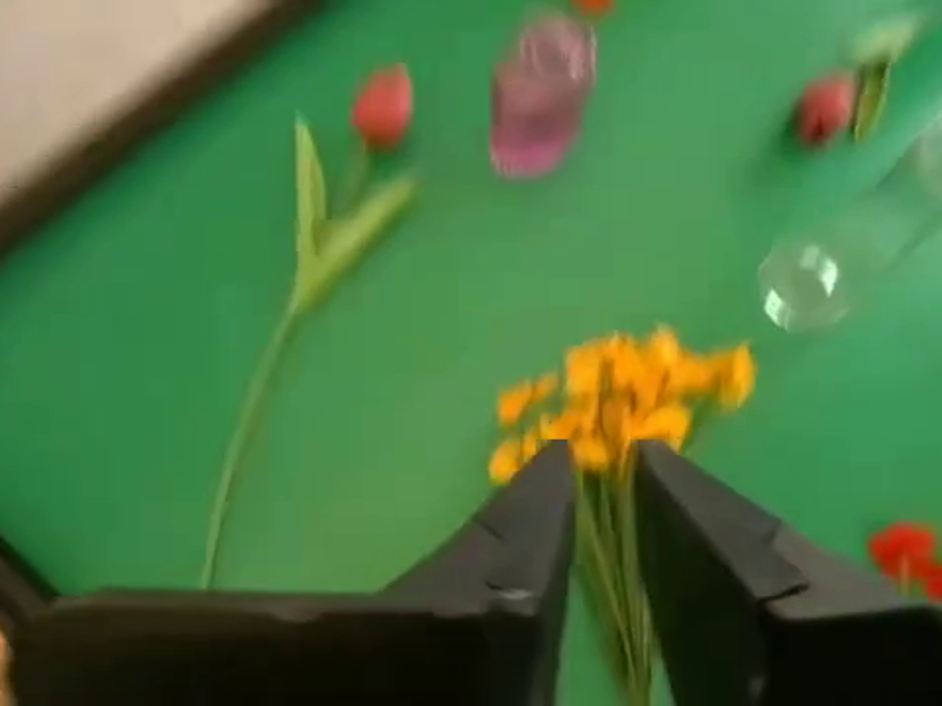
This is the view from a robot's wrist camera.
[request] Is the left half of the image free of the maroon bud? Format: JSON
[reply] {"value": "yes"}
[request] Relative to the maroon bud, is a rightward gripper move in the camera view a move away from or toward it? Format: JSON
[reply] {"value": "toward"}
